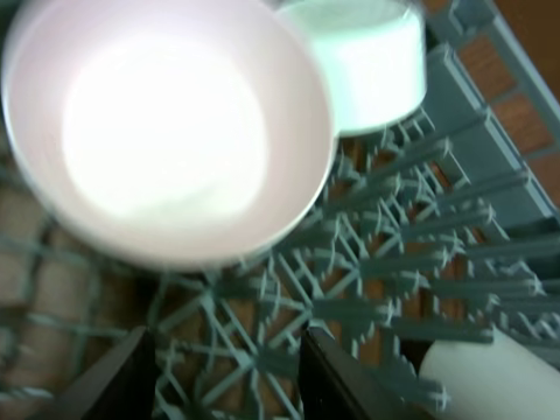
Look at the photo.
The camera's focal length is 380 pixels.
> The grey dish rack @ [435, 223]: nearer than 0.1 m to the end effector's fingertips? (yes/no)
no
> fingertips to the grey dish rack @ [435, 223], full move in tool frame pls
right 0.150 m; down 0.051 m; forward 0.172 m
